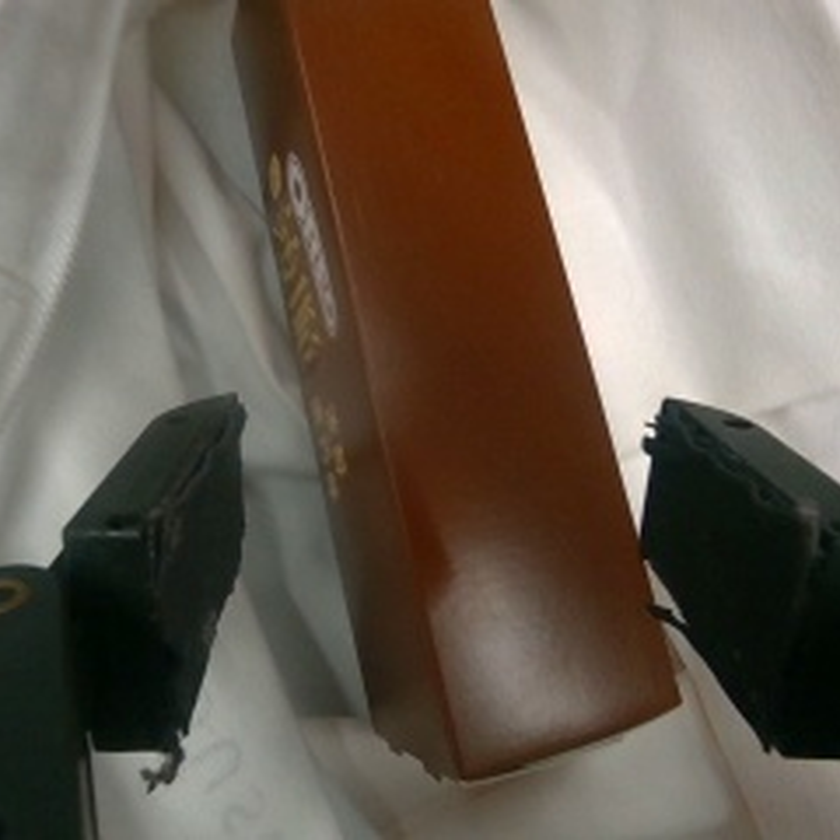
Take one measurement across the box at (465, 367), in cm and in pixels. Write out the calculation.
Actual size ≈ 6.4 cm
Endpoints: (305, 402), (582, 342)
Size in the image = √((582 − 305)² + (402 − 342)²) = 283 px
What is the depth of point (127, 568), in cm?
7.1
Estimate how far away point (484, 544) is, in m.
0.141
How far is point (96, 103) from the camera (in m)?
0.127
